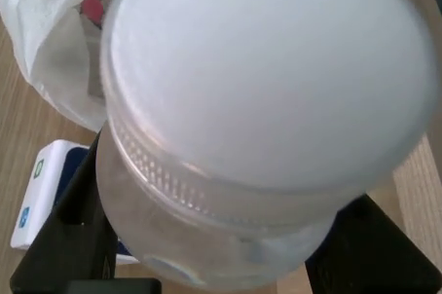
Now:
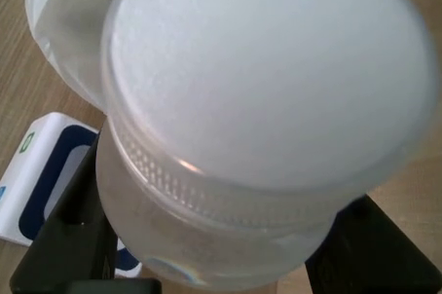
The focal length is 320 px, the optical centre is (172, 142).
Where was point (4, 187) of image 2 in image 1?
[27, 207]
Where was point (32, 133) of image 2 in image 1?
[42, 160]
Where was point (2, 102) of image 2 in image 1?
[11, 139]
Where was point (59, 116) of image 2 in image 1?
[62, 142]
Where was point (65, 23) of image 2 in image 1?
[53, 66]
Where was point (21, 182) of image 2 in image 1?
[42, 200]
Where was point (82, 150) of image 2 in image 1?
hidden
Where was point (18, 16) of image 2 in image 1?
[11, 65]
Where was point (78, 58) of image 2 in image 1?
[68, 92]
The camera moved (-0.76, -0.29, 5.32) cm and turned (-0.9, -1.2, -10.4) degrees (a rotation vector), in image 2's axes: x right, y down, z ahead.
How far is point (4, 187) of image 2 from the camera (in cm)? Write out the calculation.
Same point in image 1: (27, 207)
Lens distortion: small
Corrected for the turn = (27, 207) rotated by (0.9, 1.2, 10.4) degrees = (27, 175)
Parallax in x = 27 - 4 = 23 px
Pixels from centre = 27 - 172 = -145 px
Depth = (focal length * move right - pixels from centre * move ahead) / parallax = (320 * (-0.76) - (-145) * 5.32) / 23 = (-243.2 - (-771.4)) / 23 = 528.2 / 23 = 23.0 cm
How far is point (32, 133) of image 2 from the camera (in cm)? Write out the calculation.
Same point in image 1: (42, 160)
Lens distortion: small
Corrected for the turn = (42, 160) rotated by (0.9, 1.2, 10.4) degrees = (49, 132)
Parallax in x = 49 - 32 = 17 px
Pixels from centre = 49 - 172 = -123 px
Depth = (focal length * move right - pixels from centre * move ahead) / parallax = (320 * (-0.76) - (-123) * 5.32) / 17 = (-243.2 - (-654.36)) / 17 = 411.16 / 17 = 24.2 cm
